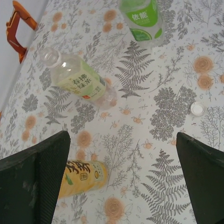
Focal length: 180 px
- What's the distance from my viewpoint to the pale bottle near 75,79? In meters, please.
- Approximately 0.314 m.
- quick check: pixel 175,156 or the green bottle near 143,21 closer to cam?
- The green bottle near 143,21 is closer.
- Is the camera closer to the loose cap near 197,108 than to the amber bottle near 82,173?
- No
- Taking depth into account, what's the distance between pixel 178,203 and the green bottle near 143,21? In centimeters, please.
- 34.3 cm or so.
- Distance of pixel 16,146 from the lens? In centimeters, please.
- Depth: 54.8 cm.
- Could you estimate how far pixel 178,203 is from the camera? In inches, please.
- It's about 13.6 in away.
